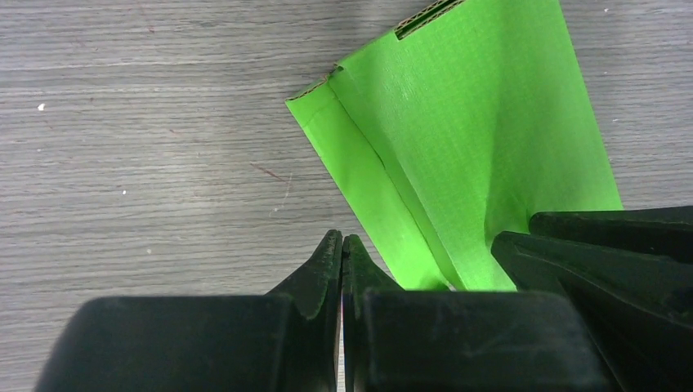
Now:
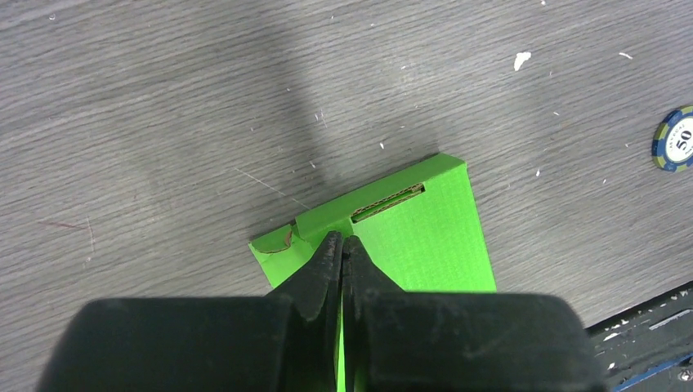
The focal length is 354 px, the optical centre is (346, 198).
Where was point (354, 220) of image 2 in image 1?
moved
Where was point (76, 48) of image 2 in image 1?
[350, 22]
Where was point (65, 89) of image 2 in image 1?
[325, 55]
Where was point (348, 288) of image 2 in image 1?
on the gripper
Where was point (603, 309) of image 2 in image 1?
out of view
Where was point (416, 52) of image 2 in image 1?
[632, 110]
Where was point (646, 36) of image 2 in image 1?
out of view
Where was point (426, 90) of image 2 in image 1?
[625, 147]
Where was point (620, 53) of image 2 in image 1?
out of view
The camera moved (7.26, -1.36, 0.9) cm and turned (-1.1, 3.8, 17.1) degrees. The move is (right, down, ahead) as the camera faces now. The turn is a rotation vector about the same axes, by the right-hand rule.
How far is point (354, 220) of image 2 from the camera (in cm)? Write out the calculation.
Match in image 1: it moved, so can't triangulate
Depth by eye ~ 15.3 cm
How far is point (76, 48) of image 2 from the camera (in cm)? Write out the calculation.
Match in image 1: (350, 22)
Lens distortion: small
With the camera's turn undone = (350, 22) rotated by (1.1, -3.8, -17.1) degrees = (273, 23)
Disparity in x = 273 - 76 = 197 px
Pixels from centre = 273 - 346 = -73 px
Depth = (focal length * move right - pixels from centre * move ahead) / disparity = (354 * 7.26 - (-73) * 0.9) / 197 = (2570.04 - (-65.7)) / 197 = 2635.74 / 197 = 13.4 cm
